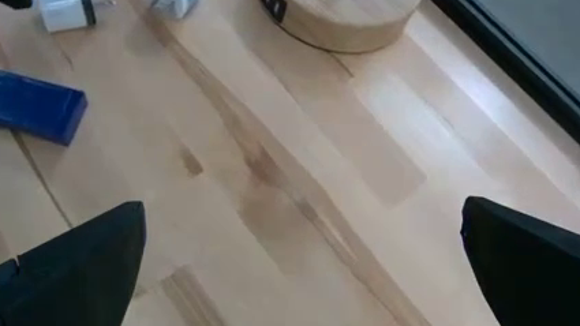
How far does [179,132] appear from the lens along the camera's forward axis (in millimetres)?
300

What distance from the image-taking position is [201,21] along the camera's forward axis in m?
0.34

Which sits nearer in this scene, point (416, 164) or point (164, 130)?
point (164, 130)

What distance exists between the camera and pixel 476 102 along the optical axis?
0.37m

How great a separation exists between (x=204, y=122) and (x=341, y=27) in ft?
0.41

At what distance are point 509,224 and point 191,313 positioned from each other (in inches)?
8.07

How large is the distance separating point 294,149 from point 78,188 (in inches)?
5.63

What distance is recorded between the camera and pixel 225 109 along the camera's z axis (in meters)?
0.32

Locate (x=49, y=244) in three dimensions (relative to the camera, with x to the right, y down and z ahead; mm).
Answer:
(-44, 15, 79)

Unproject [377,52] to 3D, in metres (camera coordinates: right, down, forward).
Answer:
(0.073, -0.092, 0.372)

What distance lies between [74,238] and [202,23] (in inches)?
11.44

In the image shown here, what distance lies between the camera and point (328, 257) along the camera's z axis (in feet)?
0.94

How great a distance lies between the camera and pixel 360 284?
28.6 cm

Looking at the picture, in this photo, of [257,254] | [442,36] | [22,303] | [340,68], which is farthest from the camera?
[442,36]

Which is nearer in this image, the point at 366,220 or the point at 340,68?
the point at 366,220

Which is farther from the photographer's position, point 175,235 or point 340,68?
point 340,68

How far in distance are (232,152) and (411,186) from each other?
0.13m

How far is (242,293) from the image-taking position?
10.48 inches

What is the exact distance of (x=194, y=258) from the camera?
26.8 centimetres

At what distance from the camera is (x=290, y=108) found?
0.33 meters

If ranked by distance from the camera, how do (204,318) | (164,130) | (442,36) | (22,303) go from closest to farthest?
1. (22,303)
2. (204,318)
3. (164,130)
4. (442,36)

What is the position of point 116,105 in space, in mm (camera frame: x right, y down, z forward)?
(-118, -39, 298)

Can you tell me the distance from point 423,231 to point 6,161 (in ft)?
0.90
